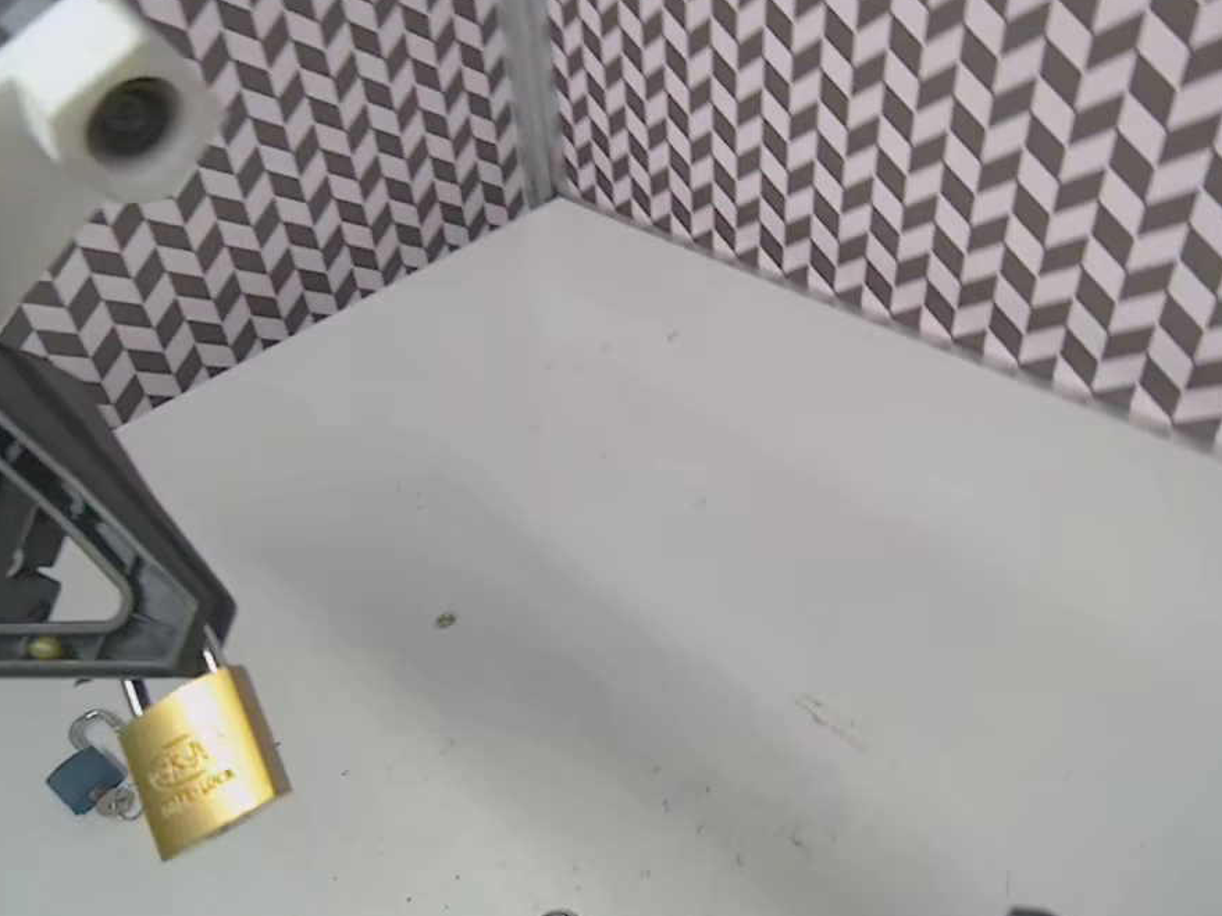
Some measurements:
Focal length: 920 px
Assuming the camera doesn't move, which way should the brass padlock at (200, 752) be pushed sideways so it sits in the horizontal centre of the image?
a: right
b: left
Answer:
a
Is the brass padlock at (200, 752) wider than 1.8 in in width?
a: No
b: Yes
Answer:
a
